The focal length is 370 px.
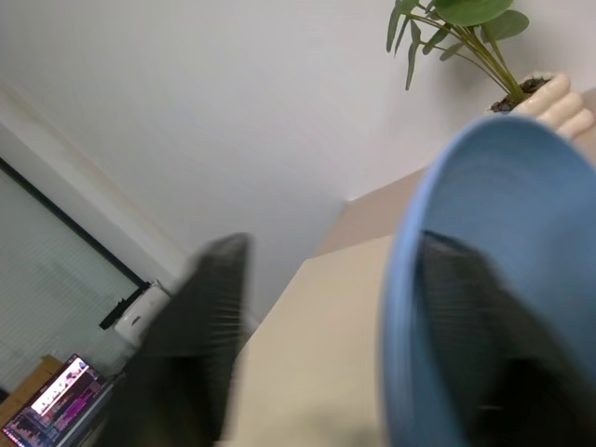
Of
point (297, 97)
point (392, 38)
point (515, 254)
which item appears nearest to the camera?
point (515, 254)

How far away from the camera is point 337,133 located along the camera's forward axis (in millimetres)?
796

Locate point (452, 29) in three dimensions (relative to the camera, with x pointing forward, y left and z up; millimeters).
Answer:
(469, -206, 252)

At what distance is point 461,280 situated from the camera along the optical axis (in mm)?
75

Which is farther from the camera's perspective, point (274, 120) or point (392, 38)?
point (274, 120)

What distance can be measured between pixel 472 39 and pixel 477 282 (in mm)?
520

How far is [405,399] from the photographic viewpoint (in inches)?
3.17

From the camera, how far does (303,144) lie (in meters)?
0.860

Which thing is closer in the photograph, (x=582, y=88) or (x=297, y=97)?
(x=582, y=88)

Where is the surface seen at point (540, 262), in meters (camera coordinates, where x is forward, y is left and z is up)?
(0.148, -0.101, -0.016)

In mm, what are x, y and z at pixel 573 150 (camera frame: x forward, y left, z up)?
(150, -116, 30)

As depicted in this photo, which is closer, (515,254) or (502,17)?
(515,254)

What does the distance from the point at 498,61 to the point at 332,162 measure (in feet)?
1.283

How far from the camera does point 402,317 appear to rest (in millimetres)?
84

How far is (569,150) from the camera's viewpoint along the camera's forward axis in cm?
14.9

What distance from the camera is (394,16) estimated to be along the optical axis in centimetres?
47.0

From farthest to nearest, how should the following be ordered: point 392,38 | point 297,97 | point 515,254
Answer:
point 297,97
point 392,38
point 515,254

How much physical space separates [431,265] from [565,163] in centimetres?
11.2

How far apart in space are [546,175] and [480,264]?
102 millimetres

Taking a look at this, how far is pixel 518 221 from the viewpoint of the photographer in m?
0.147

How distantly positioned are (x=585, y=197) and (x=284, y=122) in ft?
2.437

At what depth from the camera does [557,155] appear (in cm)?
15.0

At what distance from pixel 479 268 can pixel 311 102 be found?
0.755m
